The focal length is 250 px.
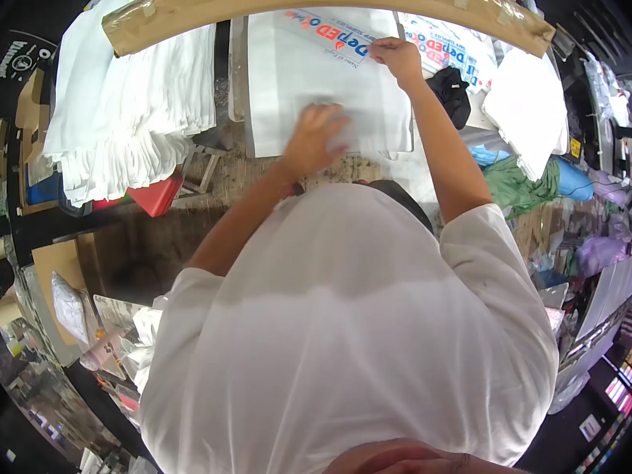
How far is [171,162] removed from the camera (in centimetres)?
55.7

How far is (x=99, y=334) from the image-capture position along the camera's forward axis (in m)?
0.680

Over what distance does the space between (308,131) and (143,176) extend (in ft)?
1.316

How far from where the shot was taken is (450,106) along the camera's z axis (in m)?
0.521

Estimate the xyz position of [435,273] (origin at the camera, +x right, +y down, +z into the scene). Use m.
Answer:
(0.121, 0.037, 0.224)

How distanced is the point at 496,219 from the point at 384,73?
0.386m

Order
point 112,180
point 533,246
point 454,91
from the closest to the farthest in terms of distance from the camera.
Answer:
point 112,180 < point 454,91 < point 533,246

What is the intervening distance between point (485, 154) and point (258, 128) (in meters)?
1.274

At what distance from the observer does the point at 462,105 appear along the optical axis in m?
0.528

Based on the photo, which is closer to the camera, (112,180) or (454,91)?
(112,180)

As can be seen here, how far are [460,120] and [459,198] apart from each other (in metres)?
0.418

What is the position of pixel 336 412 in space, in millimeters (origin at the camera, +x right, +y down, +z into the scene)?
(16, 123, 139)

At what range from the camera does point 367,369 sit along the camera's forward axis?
16.0cm

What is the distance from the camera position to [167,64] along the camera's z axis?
1.201 feet

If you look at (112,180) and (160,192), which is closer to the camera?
(112,180)

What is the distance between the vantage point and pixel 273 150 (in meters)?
0.498

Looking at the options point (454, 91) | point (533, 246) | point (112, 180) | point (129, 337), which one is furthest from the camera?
point (533, 246)

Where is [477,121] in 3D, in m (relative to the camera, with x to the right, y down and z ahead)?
(0.479, -0.335, 0.545)

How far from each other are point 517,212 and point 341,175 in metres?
1.290

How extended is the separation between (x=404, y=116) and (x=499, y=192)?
1.297m

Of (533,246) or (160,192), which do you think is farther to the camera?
(533,246)

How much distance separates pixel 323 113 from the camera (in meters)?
0.392

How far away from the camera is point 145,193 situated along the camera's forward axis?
0.811 metres
